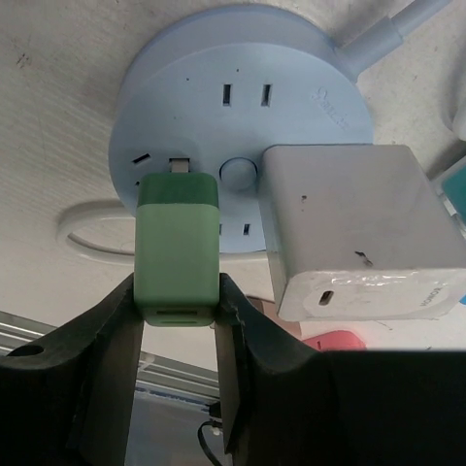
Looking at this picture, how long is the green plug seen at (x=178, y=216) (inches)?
2.4
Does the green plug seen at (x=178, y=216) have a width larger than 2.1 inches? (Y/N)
N
